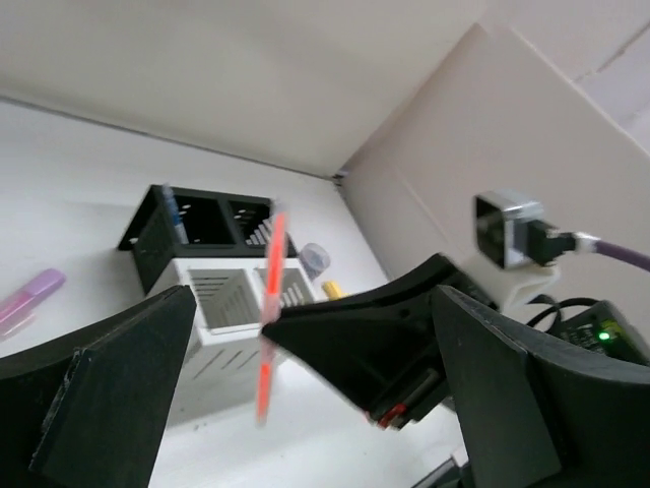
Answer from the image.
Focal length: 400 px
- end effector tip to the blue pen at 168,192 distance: 38.0 centimetres
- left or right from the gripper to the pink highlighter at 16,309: left
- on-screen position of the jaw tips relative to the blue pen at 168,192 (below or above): below
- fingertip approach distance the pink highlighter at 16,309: 12.9 centimetres
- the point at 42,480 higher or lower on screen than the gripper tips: lower
